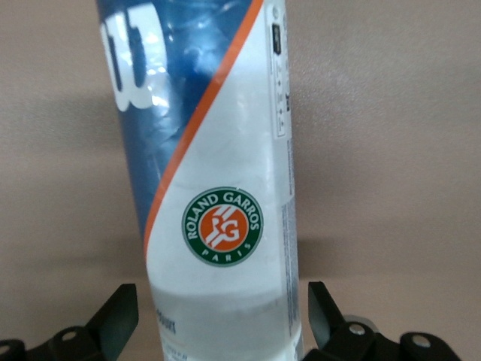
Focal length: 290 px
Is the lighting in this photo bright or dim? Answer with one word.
Dim
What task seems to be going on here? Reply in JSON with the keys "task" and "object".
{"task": "reaching to grasp an object", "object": "cylindrical container"}
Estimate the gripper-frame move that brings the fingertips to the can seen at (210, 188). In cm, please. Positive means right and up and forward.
-0.1, +6.4, -5.5
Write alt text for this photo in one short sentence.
A blue and white cylindrical container with an orange stripe and a Roland Garros Paris logo sits between two black gripper fingers.
